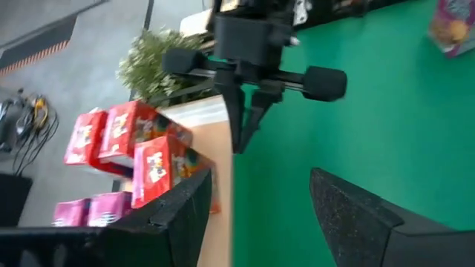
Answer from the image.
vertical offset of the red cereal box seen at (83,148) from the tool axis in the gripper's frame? Down 5.8cm
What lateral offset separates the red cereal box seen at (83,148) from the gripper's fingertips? Left 20.0cm
